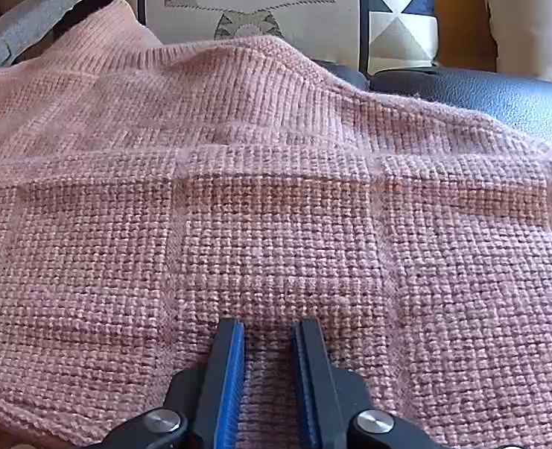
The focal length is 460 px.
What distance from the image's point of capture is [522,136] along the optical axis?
18.3cm

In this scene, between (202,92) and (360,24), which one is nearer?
(202,92)

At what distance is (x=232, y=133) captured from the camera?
190 millimetres

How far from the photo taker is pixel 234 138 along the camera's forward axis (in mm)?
188

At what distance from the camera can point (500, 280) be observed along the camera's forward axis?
129 millimetres

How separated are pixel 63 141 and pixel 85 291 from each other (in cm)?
10.2

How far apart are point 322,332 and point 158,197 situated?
0.074m

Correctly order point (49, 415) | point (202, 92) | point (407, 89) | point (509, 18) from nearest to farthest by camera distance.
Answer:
1. point (49, 415)
2. point (202, 92)
3. point (407, 89)
4. point (509, 18)

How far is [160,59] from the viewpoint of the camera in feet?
0.825

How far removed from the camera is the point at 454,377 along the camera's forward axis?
0.110m

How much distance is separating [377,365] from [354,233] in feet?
0.147

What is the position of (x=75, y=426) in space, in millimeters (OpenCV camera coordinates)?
(-53, 55, 106)

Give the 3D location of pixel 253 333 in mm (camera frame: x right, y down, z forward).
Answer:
(-6, 30, 125)

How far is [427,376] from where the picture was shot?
112 mm

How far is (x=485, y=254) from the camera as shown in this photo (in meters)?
0.136

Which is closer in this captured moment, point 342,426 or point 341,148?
point 342,426

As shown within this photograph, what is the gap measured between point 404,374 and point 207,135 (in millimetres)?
128

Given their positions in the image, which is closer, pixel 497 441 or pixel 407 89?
pixel 497 441

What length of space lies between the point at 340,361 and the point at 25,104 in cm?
22.9

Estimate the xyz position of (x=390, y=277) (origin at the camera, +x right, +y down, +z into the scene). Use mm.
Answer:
(34, 16, 134)

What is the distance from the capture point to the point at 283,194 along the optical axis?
153 millimetres

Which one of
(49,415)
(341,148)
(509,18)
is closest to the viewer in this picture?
(49,415)

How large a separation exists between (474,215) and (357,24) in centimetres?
52.0
